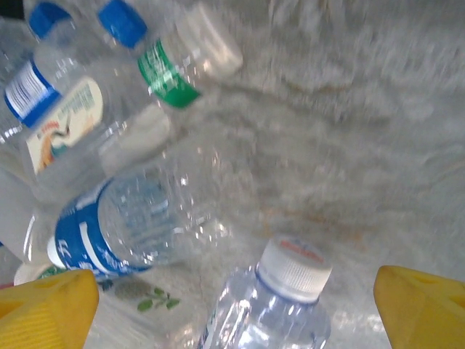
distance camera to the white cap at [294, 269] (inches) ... 5
